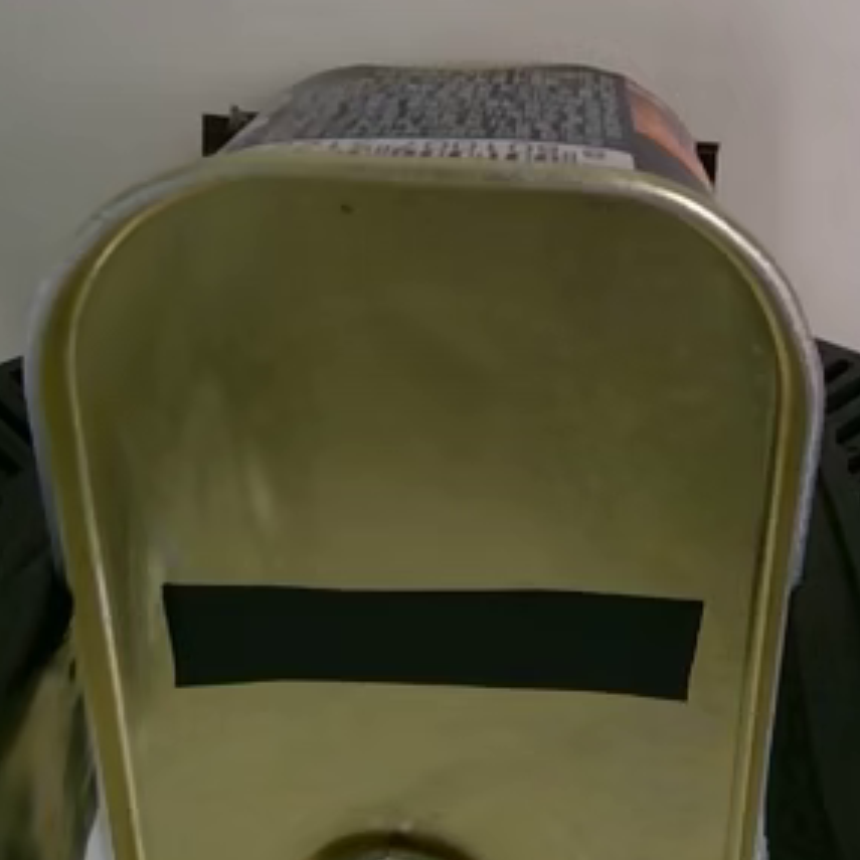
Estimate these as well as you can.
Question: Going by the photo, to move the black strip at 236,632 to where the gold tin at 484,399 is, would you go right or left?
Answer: Right.

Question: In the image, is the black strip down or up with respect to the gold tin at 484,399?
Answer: Down.

